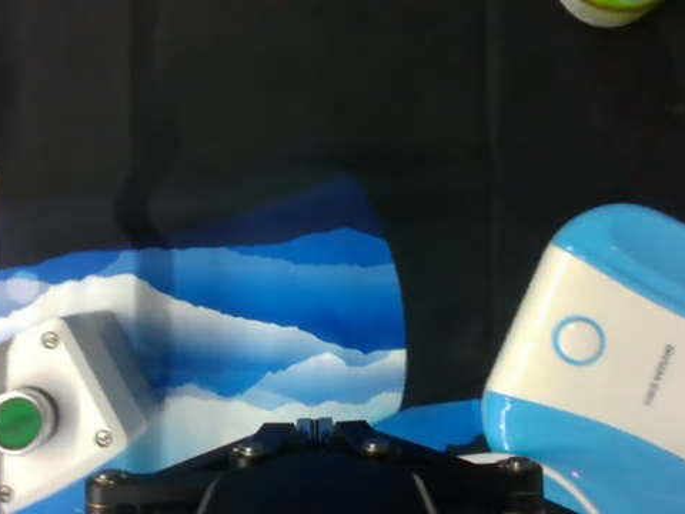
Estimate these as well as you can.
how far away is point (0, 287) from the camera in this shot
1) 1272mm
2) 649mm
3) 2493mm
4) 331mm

4) 331mm

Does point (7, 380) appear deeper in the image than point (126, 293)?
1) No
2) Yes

1) No

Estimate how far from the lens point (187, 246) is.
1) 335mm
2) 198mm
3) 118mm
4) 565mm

1) 335mm

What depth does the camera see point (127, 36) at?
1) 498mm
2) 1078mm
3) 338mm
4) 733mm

3) 338mm

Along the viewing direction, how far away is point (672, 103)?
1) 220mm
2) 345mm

2) 345mm

